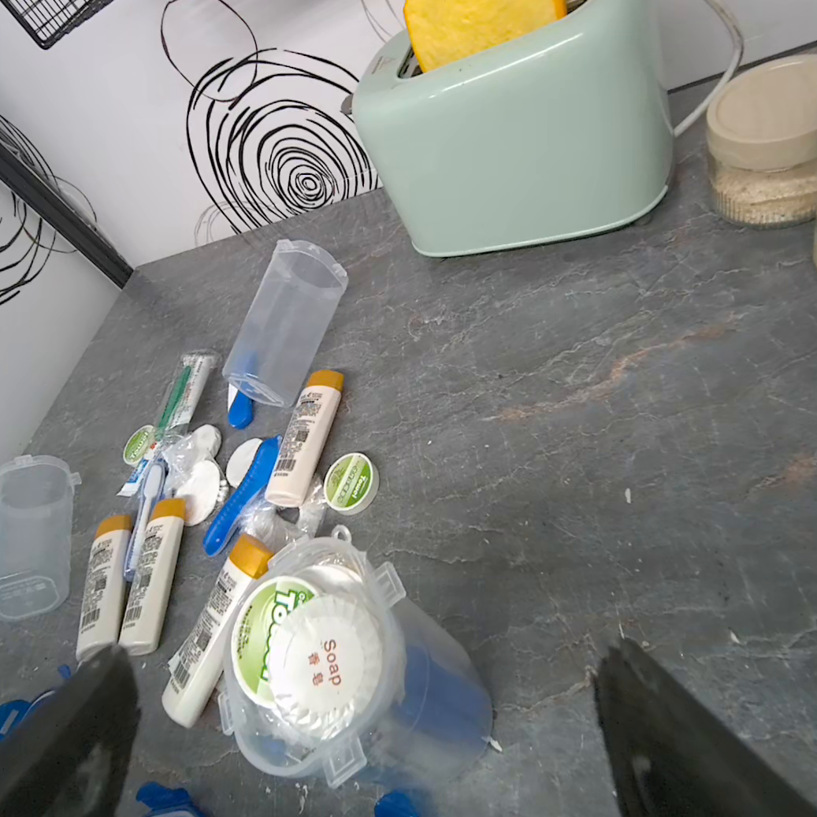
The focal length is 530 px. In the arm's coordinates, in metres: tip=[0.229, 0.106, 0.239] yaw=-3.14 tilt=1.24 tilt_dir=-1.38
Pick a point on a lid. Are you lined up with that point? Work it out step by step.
Lid: at (770, 109)
Spot straight below the gripper: (610, 801)
Offset right in the image ≈ 0.198 m
Offset up in the image ≈ 0.311 m
Image right, in the arm's axes = (cos(yaw), sin(yaw)) = (cos(-3.14), sin(-3.14)) = (-1.000, -0.002)
Image up, in the arm's axes = (-sin(yaw), cos(yaw)) = (0.002, -1.000)
Move = offset right · image right + offset up · image up = 0.198 · (-1.000, -0.002) + 0.311 · (0.002, -1.000) = (-0.197, -0.311) m
Goal = tip + move = (0.229, 0.106) + (-0.197, -0.311) = (0.032, -0.205) m
Distance to move = √((-0.197)² + (-0.311)²) = 0.368 m
Lined up (within 0.02 m)? 0.368 ≥ 0.02, so no
